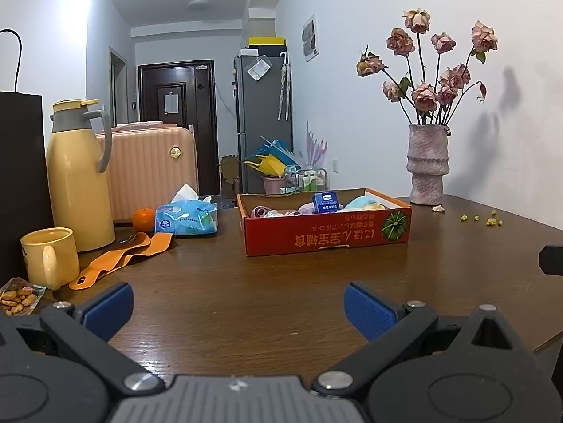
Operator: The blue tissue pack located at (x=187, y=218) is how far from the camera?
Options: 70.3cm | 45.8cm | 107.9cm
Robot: 70.3cm
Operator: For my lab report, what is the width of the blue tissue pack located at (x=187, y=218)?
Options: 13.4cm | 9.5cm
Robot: 13.4cm
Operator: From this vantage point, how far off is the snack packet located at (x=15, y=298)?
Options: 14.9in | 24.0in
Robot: 14.9in
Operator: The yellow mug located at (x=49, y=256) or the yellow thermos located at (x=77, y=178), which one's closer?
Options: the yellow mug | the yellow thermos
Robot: the yellow mug
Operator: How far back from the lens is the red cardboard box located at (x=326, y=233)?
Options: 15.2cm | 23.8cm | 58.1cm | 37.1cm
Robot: 58.1cm
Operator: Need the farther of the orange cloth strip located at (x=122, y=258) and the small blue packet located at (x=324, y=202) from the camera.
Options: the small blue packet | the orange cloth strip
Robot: the small blue packet
